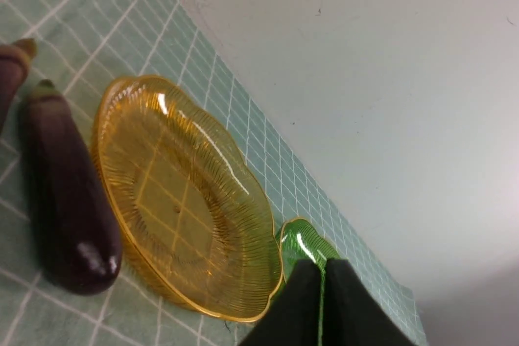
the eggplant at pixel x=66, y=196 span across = 4.5 cm
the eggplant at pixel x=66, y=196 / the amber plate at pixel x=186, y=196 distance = 18.6 cm
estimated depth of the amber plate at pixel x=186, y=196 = 44.9 cm
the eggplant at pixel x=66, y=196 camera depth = 26.4 cm
